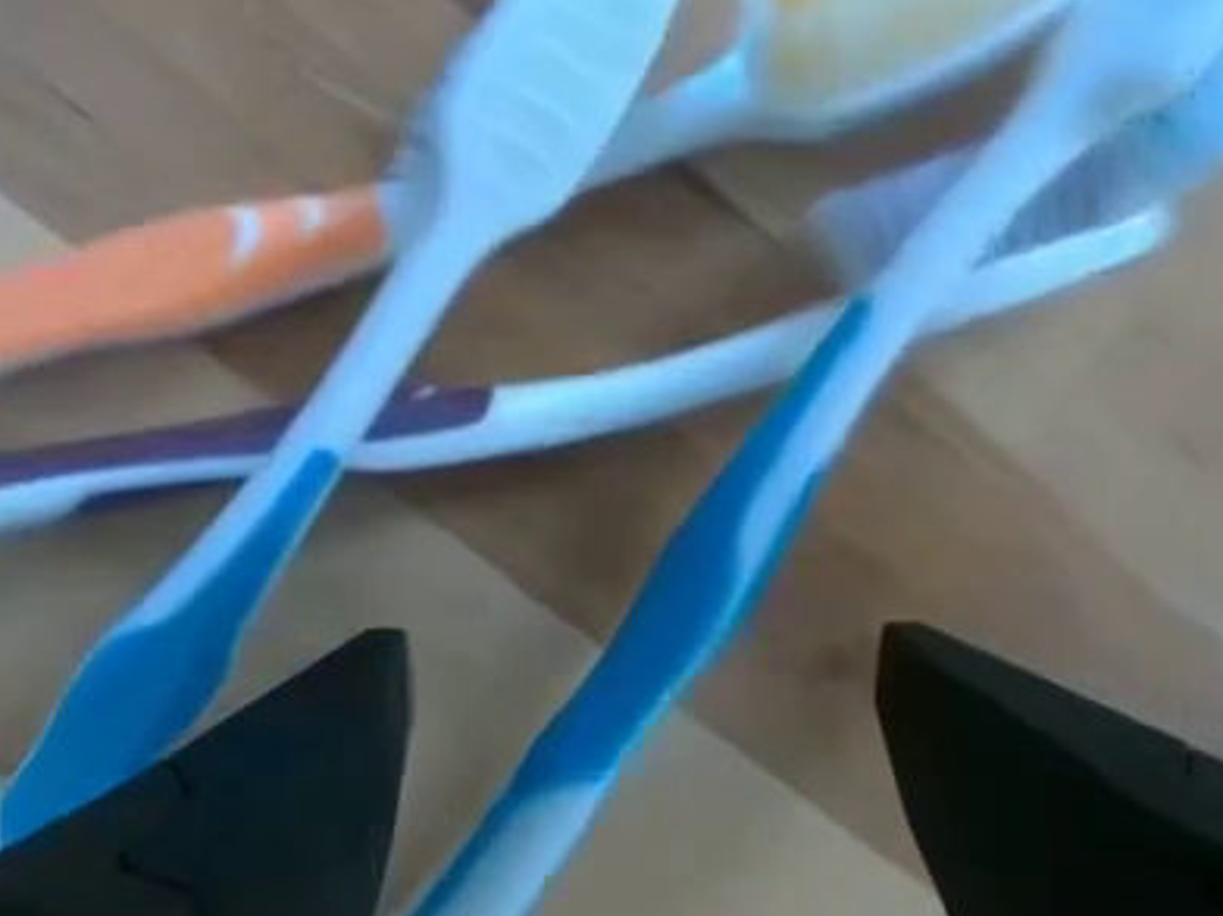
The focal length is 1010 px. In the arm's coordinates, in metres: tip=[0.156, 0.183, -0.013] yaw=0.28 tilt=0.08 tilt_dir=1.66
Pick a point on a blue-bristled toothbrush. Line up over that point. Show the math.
Blue-bristled toothbrush: pixel (548, 67)
Where the gripper would land: (662, 657)
Error right in the picture ≈ -0.011 m
Error up in the picture ≈ 0.058 m
Picture right, in the arm's axes = (cos(yaw), sin(yaw)) = (cos(0.28), sin(0.28)) = (0.961, 0.276)
Picture up, in the arm's axes = (-sin(yaw), cos(yaw)) = (-0.276, 0.961)
Move = error right × picture right + error up × picture up = -0.011 × (0.961, 0.276) + 0.058 × (-0.276, 0.961) = (-0.027, 0.053) m
Goal = tip + move = (0.156, 0.183) + (-0.027, 0.053) = (0.129, 0.236) m
Length of the move = √((-0.027)² + 0.053²) = 0.059 m
Lined up before the move (within 0.02 m)? 0.059 ≥ 0.02, so no
